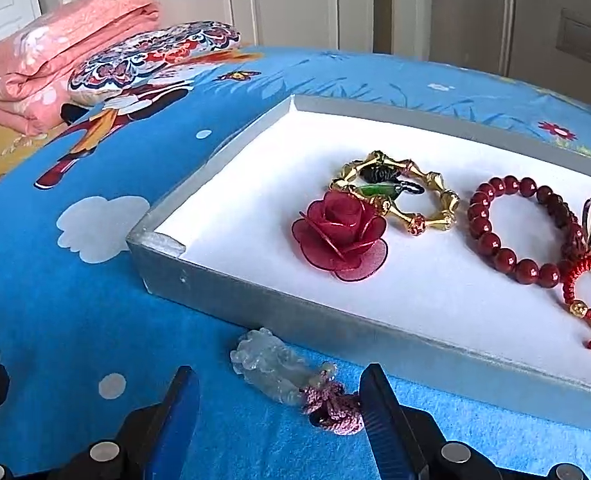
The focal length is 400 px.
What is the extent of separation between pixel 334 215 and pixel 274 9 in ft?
2.890

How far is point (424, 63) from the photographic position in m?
0.425

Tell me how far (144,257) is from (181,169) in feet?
0.396

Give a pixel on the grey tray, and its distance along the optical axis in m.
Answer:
(403, 341), 0.116 m

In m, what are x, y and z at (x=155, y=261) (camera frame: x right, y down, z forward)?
(-0.056, 0.008, 0.151)

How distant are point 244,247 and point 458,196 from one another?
0.116 meters

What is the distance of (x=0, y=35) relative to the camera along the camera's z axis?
1.414m

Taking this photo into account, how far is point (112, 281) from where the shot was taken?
183 millimetres

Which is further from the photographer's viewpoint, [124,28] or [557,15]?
[124,28]

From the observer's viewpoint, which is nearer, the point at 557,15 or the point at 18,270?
the point at 18,270

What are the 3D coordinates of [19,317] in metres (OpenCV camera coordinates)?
(-0.144, 0.037, 0.167)

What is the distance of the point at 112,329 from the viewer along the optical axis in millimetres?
159

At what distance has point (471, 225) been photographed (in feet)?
0.604

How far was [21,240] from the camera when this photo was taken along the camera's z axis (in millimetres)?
218

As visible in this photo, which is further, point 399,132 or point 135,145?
point 135,145

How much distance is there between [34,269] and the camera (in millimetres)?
195

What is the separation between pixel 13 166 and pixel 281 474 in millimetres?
918

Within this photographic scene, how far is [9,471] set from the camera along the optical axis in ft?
0.184

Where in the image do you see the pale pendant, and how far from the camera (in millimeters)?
[268,364], 134 millimeters
